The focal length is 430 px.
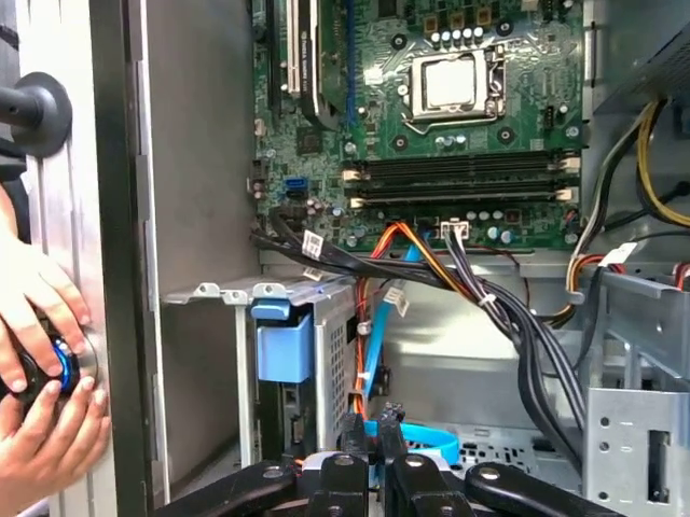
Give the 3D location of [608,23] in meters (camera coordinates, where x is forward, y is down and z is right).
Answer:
(0.270, -0.154, 0.169)

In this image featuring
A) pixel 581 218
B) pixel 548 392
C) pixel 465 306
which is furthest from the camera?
pixel 465 306

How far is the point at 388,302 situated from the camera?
0.298 m

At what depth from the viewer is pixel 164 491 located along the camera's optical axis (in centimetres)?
21.5

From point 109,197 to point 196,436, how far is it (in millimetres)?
157

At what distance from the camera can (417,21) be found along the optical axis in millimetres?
310

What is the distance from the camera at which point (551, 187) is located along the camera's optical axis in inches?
11.25

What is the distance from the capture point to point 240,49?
1.102 ft

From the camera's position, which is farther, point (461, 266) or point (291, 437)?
point (461, 266)

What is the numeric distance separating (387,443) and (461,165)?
223 mm

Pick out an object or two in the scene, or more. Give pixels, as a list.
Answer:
- blue flat cable (421,437)

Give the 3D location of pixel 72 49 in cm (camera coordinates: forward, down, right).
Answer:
(41.3, -21.1, -26.5)

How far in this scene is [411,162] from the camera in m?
0.313

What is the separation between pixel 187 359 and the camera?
0.268 metres

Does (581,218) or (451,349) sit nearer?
(581,218)

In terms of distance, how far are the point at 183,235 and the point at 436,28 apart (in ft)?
0.743

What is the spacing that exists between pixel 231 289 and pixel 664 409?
191 mm

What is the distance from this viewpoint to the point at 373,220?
32.8 cm
